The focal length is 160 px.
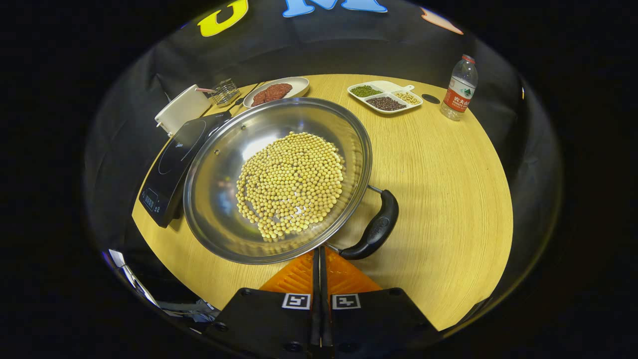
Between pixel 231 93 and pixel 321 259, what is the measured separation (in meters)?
0.669

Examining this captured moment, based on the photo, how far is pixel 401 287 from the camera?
135 mm

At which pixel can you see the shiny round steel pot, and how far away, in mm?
(224, 164), 238 mm

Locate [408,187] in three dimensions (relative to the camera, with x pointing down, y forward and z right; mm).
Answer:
(7, 203, 125)

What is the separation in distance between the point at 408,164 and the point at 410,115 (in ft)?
0.504

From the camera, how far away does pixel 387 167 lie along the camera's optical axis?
0.227 meters

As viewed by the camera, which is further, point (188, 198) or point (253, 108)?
point (253, 108)

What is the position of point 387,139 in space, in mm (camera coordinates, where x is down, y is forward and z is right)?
(-86, 255, 117)

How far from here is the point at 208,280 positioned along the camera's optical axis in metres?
0.167

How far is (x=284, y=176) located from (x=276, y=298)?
0.609 feet

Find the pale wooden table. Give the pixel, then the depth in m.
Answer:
(448, 164), 0.206 m

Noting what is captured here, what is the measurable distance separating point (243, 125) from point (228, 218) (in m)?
0.181

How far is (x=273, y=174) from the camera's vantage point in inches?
9.02

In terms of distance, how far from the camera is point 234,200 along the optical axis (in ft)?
0.710

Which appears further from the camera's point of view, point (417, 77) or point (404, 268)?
point (417, 77)

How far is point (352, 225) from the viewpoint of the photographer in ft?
0.633

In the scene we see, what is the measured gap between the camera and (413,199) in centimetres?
19.3

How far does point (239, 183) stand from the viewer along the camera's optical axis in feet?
0.762

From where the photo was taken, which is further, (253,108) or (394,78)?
(394,78)
